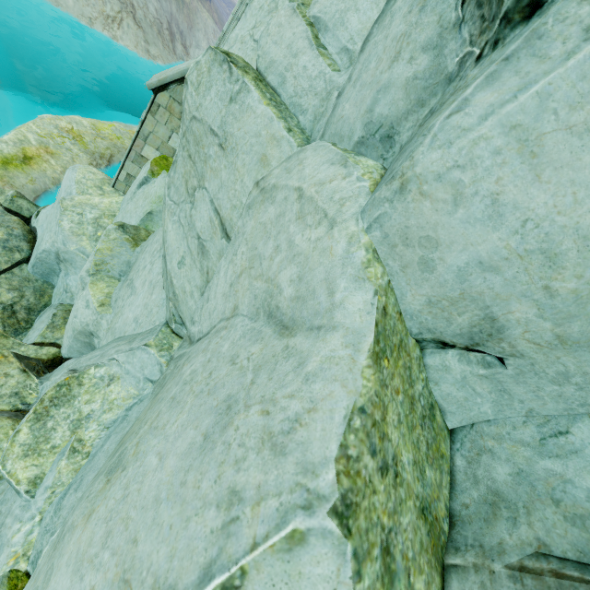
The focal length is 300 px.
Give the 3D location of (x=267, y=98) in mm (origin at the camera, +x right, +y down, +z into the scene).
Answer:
(-189, -1370, 2053)

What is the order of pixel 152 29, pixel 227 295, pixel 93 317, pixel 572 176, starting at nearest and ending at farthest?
pixel 572 176, pixel 227 295, pixel 93 317, pixel 152 29

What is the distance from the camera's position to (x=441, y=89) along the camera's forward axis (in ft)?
3.22

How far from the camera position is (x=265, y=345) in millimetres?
1138

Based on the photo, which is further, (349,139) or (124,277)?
(124,277)

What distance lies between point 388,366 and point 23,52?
32.1 m

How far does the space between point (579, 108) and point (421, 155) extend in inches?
12.8

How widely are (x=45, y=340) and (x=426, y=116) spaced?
869cm

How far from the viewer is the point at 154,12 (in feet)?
90.8

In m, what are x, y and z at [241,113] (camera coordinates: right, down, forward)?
(-0.38, -1.29, 2.10)

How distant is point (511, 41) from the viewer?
780mm

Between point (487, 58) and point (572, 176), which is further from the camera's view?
point (487, 58)

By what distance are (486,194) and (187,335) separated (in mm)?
2035

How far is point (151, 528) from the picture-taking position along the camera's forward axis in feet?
2.62

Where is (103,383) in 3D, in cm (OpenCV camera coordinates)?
(-197, 92, 304)

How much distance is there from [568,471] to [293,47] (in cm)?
275

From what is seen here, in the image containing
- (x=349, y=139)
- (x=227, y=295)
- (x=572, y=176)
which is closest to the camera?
(x=572, y=176)

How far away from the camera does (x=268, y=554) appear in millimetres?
608

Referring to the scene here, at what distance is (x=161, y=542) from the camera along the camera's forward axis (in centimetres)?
75

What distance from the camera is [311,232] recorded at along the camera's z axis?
115 centimetres

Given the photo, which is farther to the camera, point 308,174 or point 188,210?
point 188,210

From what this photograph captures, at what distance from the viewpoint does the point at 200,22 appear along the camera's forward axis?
33.9 metres

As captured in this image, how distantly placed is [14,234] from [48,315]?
2.39 m
